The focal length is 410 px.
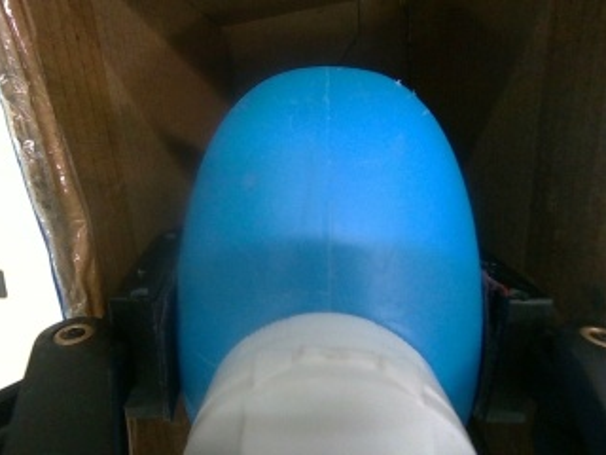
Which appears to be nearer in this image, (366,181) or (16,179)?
(366,181)

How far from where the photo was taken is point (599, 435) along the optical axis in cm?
5.8

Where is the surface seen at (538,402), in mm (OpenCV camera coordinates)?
(43, 32, 78)

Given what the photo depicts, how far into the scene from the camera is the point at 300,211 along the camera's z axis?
0.240 ft

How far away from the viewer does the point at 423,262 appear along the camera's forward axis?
0.076 m

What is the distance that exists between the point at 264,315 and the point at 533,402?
5.5 cm

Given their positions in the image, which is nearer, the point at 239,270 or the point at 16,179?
the point at 239,270

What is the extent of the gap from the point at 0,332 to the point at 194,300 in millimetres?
336

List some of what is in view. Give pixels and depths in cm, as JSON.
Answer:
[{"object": "white ribbed cap", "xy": [328, 397], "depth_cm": 5.5}]

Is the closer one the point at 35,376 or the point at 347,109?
the point at 35,376

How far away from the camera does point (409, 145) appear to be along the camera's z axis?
0.081 metres

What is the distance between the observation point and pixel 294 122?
7.9 centimetres

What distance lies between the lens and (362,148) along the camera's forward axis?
77mm

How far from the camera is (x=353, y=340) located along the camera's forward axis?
64mm

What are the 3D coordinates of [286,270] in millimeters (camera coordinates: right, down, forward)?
(-3, 7, 72)

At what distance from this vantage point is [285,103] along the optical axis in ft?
0.266

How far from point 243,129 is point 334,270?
0.110 ft

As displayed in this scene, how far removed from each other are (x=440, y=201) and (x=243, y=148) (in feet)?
0.128
